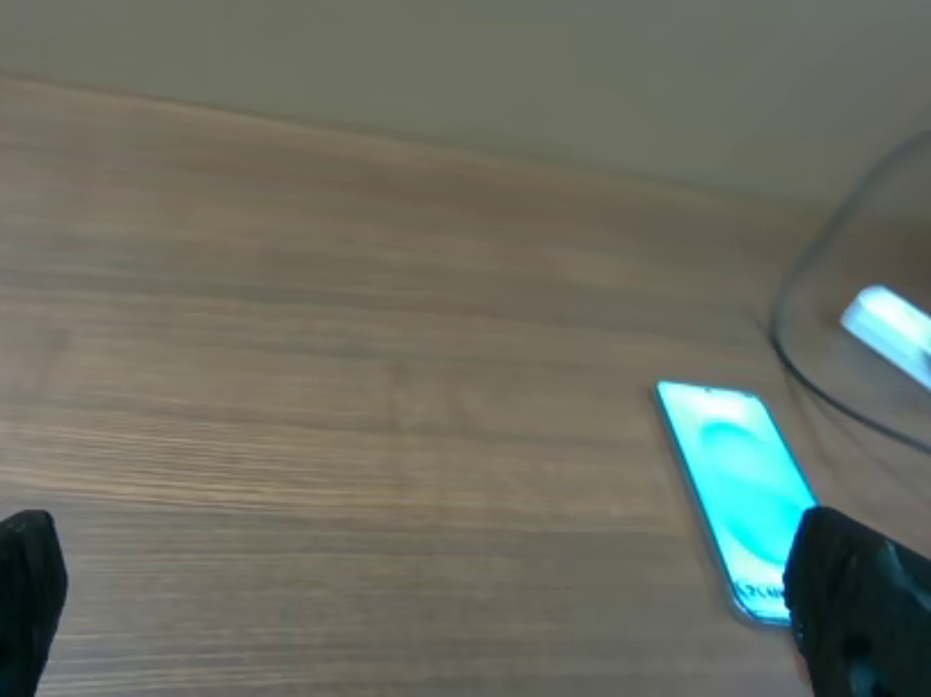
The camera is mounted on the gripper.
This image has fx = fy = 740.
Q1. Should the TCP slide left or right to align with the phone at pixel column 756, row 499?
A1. right

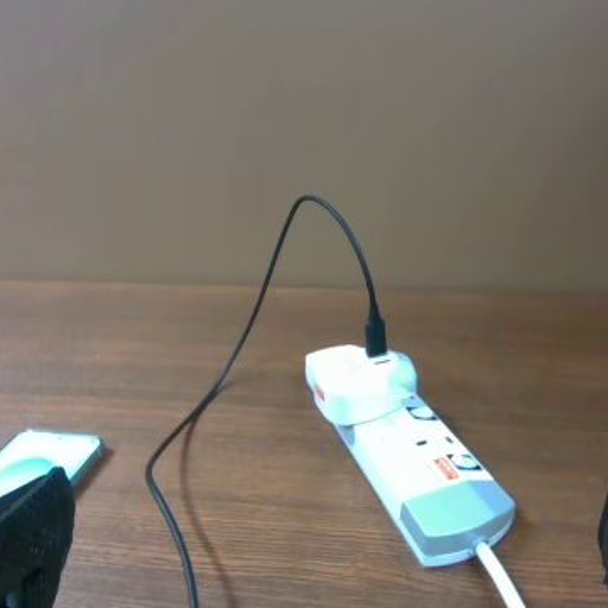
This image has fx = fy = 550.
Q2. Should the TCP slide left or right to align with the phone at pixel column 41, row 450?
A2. left

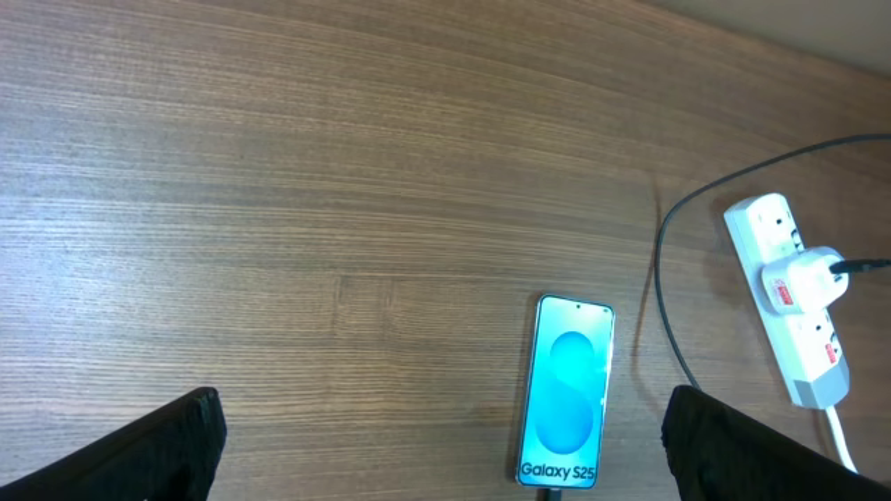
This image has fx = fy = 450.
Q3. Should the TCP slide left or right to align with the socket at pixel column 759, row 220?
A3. right

